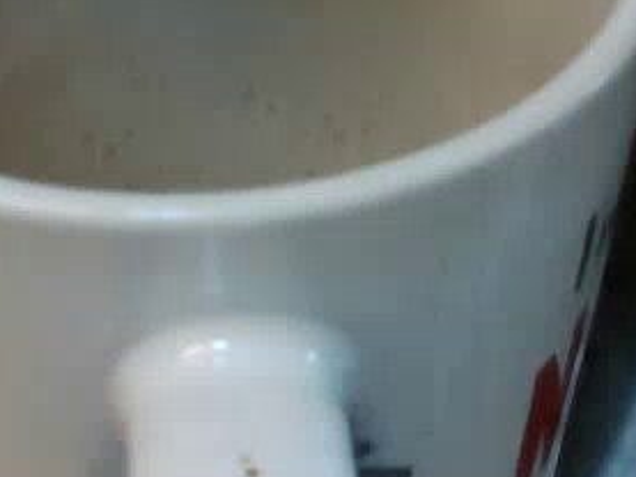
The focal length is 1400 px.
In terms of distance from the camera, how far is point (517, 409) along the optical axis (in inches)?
5.21

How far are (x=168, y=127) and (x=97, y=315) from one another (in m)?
0.078

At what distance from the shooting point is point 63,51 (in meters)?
0.169

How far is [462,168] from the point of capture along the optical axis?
10.3cm

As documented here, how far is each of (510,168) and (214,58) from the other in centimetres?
7.9

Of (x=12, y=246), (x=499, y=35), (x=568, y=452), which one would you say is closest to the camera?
(x=12, y=246)

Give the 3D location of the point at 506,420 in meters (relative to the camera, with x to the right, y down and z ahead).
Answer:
(0.017, 0.017, 0.131)

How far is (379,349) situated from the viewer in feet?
0.369

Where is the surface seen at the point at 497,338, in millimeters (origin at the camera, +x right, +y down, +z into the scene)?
(15, 9, 121)

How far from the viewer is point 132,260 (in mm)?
101

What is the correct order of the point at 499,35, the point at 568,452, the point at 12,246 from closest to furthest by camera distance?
the point at 12,246
the point at 499,35
the point at 568,452

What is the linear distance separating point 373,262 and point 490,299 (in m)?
0.015

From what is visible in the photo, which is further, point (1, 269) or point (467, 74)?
point (467, 74)

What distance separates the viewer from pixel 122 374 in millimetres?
108

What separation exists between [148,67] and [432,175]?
8.2cm

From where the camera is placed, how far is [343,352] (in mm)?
109

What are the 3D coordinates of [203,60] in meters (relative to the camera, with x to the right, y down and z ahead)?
(-0.015, -0.023, 0.178)

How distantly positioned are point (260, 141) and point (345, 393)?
8.1 centimetres

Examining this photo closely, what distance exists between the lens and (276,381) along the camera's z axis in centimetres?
10.3

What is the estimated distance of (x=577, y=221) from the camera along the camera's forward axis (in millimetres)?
120

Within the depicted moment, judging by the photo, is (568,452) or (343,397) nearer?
(343,397)

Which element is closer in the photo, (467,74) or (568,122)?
(568,122)

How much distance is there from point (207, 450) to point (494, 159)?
30mm
